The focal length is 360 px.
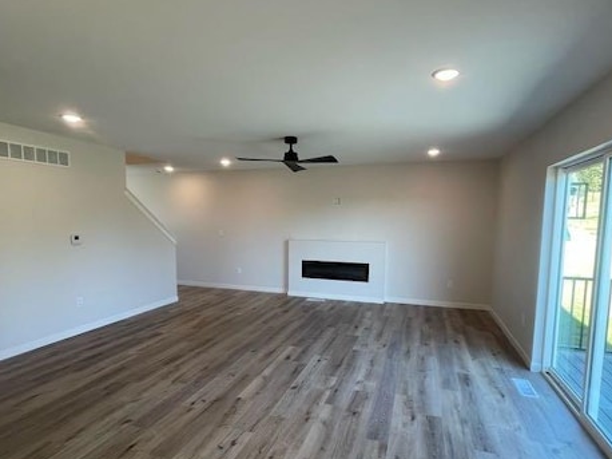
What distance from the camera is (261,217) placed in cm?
725

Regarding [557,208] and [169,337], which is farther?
[169,337]

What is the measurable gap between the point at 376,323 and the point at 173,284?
360 cm

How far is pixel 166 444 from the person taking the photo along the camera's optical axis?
233 cm

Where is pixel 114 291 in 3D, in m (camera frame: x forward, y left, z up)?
(5.12, 2.75, -0.90)

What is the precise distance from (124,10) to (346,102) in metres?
1.76

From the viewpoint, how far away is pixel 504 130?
3898mm

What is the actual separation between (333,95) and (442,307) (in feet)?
15.0

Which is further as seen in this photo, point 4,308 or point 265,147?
point 265,147

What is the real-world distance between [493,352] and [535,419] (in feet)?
4.71

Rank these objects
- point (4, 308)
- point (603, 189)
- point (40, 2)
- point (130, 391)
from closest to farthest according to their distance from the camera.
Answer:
point (40, 2) → point (603, 189) → point (130, 391) → point (4, 308)

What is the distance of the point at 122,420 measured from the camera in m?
2.61

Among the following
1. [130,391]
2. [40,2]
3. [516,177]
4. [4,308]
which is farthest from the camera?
[516,177]

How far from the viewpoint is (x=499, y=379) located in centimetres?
332

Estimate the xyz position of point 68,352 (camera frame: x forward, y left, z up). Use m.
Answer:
(3.94, 2.65, -1.39)

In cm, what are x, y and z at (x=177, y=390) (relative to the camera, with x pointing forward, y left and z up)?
(309, 114, -144)

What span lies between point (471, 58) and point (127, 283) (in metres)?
5.17

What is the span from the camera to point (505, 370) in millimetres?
3535

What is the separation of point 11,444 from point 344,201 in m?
5.51

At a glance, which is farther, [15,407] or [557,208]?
[557,208]

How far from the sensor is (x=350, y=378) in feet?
11.0

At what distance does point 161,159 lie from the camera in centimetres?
619

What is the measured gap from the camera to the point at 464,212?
602cm
